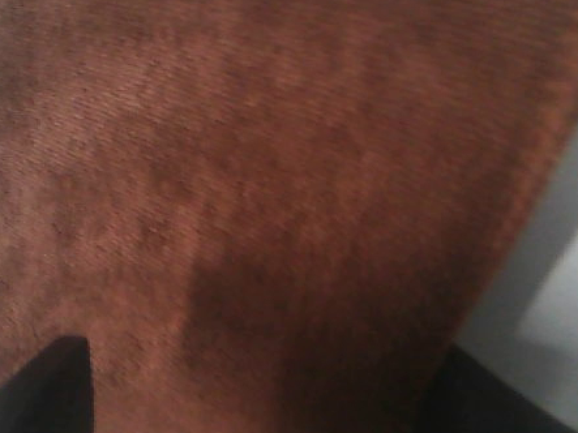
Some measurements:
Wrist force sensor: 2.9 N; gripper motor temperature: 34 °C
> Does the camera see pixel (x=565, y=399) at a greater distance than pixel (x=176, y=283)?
No
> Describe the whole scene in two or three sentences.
A reddish-brown piece of fabric with a fine ribbed texture fills most of the view, with its edge running diagonally along the right side. Beyond that edge is a smooth grey surface, slightly out of focus. Two dark, blurry shapes, probably the gripper's fingertips, poke in at the bottom corners and the lower part of the cloth is in shadow.
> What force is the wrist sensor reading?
2.9 N
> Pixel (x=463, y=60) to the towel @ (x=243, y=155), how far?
Taking depth into account, pixel (x=463, y=60) and the towel @ (x=243, y=155) are 0.043 m apart.
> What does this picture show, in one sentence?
It is a close-up of reddish-brown cloth lying on a grey surface, with dark gripper tips at the bottom of the frame.
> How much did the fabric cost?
I can't tell its price from a photo.
